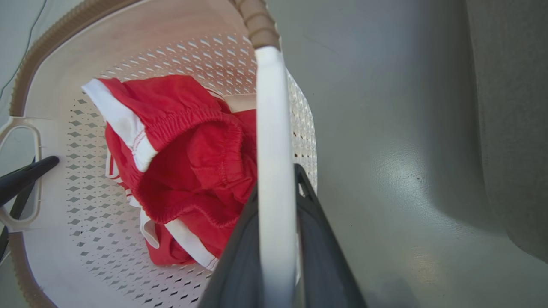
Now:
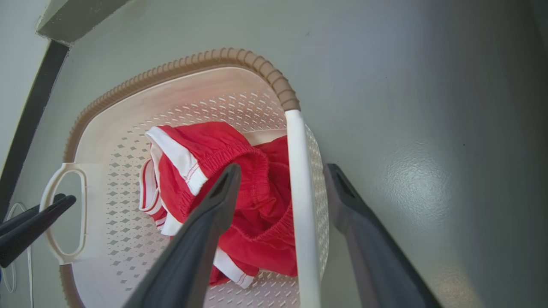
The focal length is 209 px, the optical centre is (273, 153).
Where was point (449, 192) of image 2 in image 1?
[438, 89]
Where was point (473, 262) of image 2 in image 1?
[451, 135]
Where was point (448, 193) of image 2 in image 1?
[437, 89]
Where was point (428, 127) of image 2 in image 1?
[427, 44]
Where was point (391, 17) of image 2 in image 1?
out of view
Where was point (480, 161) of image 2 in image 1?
[461, 67]
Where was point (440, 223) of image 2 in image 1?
[430, 110]
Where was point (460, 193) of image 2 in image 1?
[445, 89]
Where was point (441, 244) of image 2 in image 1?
[429, 124]
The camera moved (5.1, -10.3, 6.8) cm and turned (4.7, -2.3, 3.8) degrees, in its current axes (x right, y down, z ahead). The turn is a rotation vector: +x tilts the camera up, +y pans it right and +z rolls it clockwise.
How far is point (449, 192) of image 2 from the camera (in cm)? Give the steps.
Same point in image 1: (438, 89)
Lens distortion: small
With the camera's turn undone = (438, 89) rotated by (-4.7, 2.3, -3.8) degrees = (444, 95)
Parallax in y = 95 - 192 = -97 px
Pixels from centre = 95 - 153 = -58 px
Depth = (focal length * move down - pixels from centre * move ahead) / parallax = (209 * (-10.3) - (-58) * 6.8) / (-97) = (-2152.7 - (-394.4)) / (-97) = -1758.3 / (-97) = 18.1 cm
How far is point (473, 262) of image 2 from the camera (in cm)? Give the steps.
Same point in image 1: (451, 135)
Lens distortion: too large to triangulate
Depth by eye: about 15.8 cm
